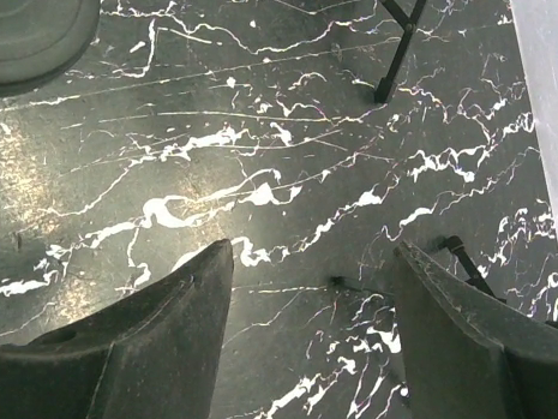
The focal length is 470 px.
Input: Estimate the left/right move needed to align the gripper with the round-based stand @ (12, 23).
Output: Left by 15.2 cm
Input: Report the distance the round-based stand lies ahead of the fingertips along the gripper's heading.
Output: ~13.4 cm
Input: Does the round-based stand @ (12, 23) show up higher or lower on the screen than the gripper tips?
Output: Higher
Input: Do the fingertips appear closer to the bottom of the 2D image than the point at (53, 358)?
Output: No
